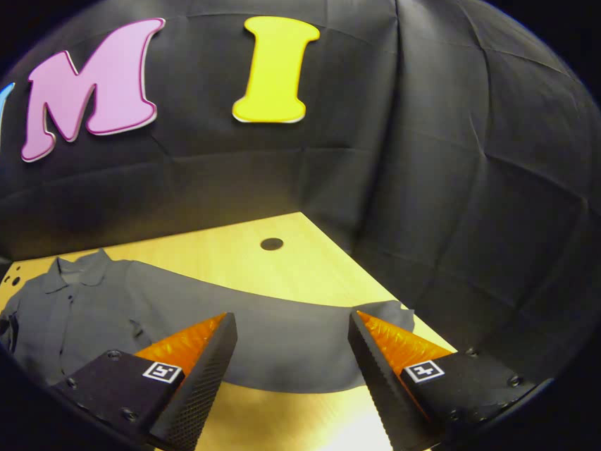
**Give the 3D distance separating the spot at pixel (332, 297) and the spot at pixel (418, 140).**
I'd say 51.5 centimetres.

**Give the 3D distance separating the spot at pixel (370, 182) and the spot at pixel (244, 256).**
I'd say 47.7 centimetres.

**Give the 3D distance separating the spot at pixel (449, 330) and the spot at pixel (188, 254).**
I'd say 77.8 centimetres.

